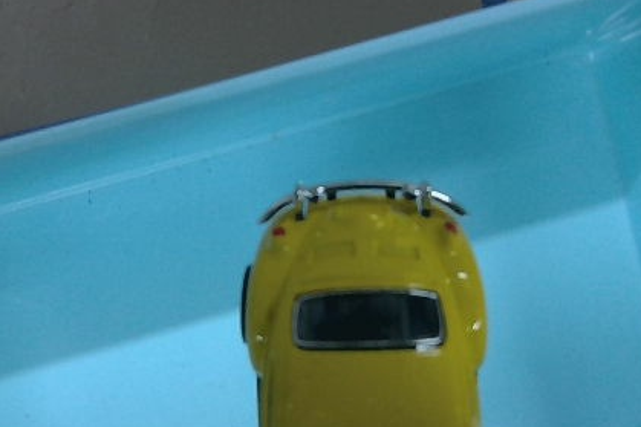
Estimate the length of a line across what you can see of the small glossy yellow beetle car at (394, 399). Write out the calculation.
Physical size ≈ 4.2 cm
Opposite edges: (260, 401), (477, 399)
Apparent size = √((477 − 260)² + (401 − 399)²) = 217 px
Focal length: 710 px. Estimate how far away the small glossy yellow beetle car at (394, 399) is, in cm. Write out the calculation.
Distance = focal length × physical size / apparent size = 710 × 4.2 / 217 = 13.7 cm
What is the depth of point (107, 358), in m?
0.278
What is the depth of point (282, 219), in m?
0.150
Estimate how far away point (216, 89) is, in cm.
17.6
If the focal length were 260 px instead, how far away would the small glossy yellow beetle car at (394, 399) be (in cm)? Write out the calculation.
Distance = focal length × physical size / apparent size = 260 × 4.2 / 217 = 5.0 cm
